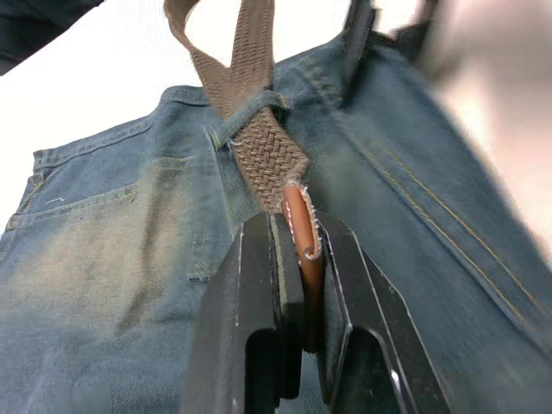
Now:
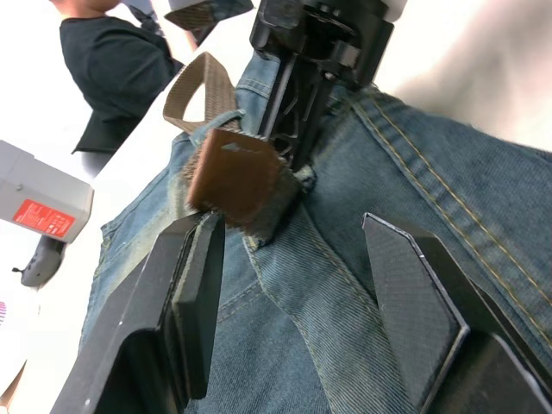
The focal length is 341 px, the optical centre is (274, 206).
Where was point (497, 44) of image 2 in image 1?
[468, 65]
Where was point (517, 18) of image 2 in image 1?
[487, 46]
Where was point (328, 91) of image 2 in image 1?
moved
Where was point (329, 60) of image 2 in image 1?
moved
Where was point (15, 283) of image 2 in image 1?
out of view
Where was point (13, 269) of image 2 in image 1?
out of view
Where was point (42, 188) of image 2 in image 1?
out of view
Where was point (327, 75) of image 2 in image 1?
moved
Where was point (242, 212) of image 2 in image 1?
moved
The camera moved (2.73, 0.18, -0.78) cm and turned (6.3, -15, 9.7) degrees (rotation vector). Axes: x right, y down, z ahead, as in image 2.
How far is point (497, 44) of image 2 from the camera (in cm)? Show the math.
Match in image 1: (468, 65)
Lens distortion: too large to triangulate
Depth by eye ≈ 17.1 cm
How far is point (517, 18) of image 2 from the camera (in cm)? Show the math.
Match in image 1: (487, 46)
Lens distortion: too large to triangulate
Depth by eye ≈ 17.0 cm
